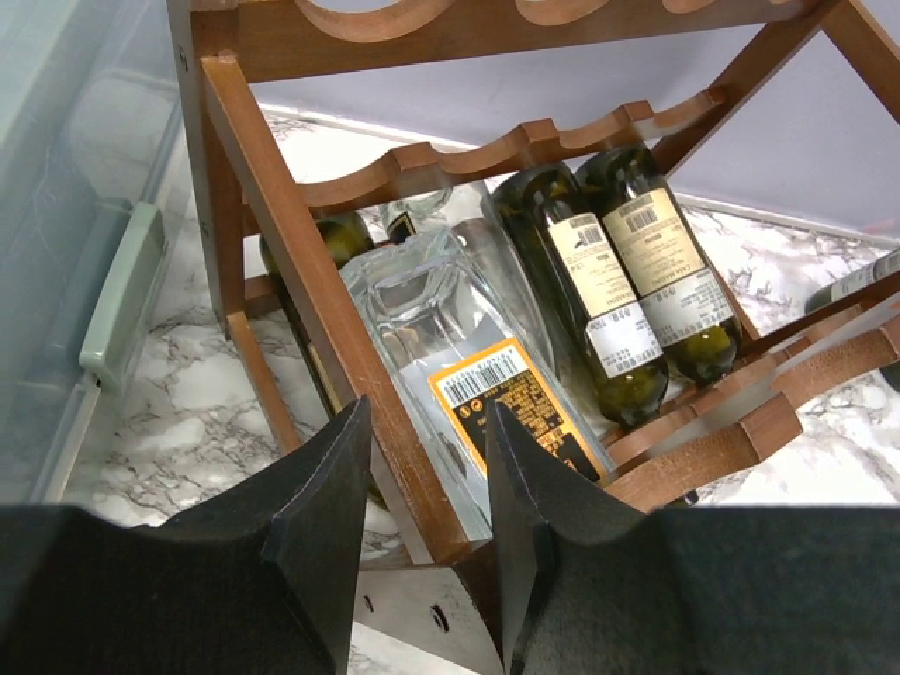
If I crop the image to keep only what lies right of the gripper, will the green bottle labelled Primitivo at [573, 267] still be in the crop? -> yes
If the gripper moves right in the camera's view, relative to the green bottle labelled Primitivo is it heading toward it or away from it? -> toward it
